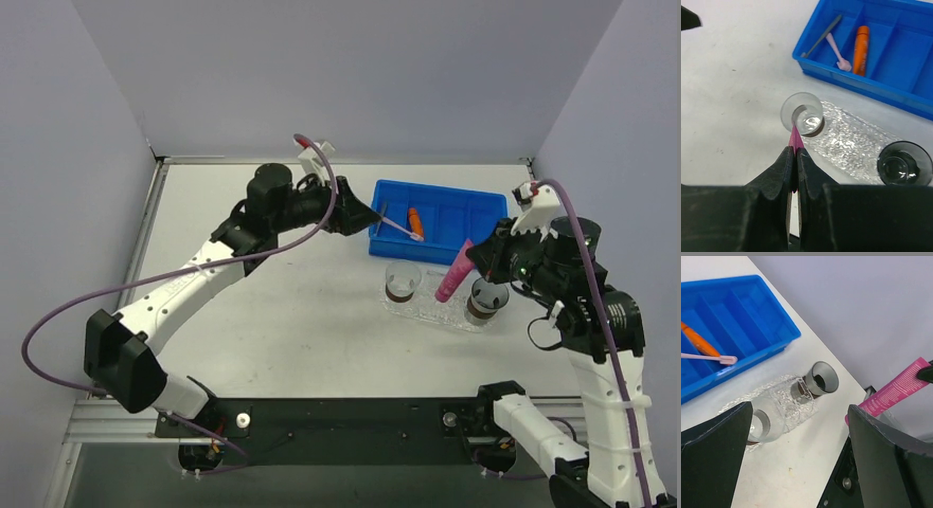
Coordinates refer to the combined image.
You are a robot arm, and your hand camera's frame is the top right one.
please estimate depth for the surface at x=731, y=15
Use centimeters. Around 63.3 centimeters.
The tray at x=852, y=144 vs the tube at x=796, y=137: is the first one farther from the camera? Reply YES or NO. YES.
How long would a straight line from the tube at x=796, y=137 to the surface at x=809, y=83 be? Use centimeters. Around 40.2 centimeters.
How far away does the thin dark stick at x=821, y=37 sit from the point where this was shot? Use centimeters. Around 50.3 centimeters.
